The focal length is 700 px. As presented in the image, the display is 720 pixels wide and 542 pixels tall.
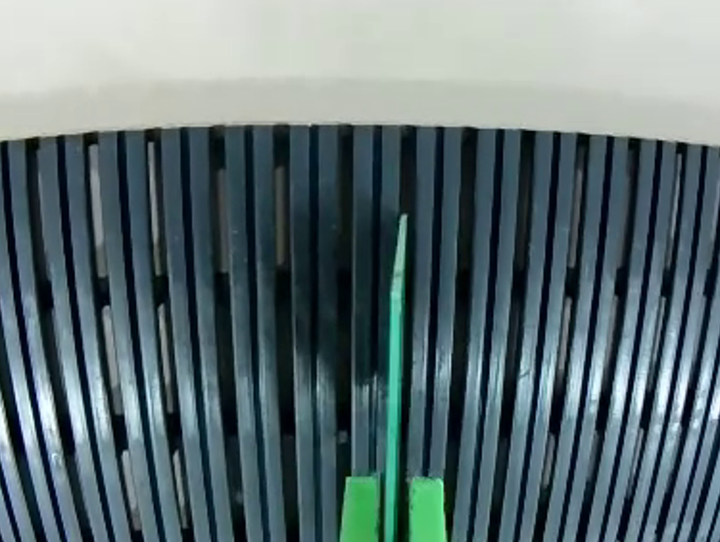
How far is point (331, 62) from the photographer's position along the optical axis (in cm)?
18.5

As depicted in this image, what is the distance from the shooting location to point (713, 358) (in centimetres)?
19.7

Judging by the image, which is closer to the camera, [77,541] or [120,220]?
[120,220]

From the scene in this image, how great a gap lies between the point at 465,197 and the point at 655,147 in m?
0.058

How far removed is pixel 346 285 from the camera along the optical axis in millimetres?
181

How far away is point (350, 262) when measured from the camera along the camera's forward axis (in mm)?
180

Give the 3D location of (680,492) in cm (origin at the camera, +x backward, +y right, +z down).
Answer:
(-20.8, 11.0, 7.4)

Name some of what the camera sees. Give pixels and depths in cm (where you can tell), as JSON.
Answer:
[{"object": "BCB", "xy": [394, 373]}, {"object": "black ribbed rack", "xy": [56, 393], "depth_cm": 17.8}]

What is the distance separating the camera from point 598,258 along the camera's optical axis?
188 mm

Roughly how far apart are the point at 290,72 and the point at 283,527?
0.132m

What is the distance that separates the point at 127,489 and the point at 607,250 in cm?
15.6

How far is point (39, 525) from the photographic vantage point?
0.616ft

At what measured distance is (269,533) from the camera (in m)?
0.198

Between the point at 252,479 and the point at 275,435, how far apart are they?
16 millimetres

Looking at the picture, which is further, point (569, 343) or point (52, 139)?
point (569, 343)

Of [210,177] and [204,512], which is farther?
[204,512]

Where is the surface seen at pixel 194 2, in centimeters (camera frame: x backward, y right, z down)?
(-17.7, -4.5, -7.4)

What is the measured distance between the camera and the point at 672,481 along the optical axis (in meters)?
0.209
